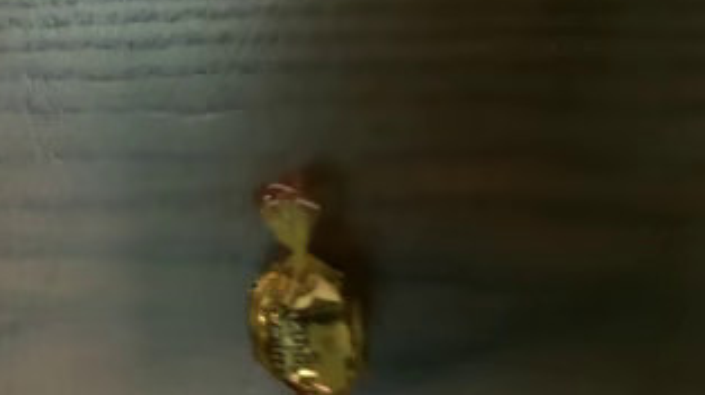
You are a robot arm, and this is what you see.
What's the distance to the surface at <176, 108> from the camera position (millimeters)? 136 mm.
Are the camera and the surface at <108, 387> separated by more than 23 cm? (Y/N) N.
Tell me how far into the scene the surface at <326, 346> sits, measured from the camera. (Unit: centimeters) 13.5 cm.
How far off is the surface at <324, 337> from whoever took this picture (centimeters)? 13.5 cm.
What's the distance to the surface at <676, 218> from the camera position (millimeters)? 136 mm.
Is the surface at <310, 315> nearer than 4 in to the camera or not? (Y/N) N.
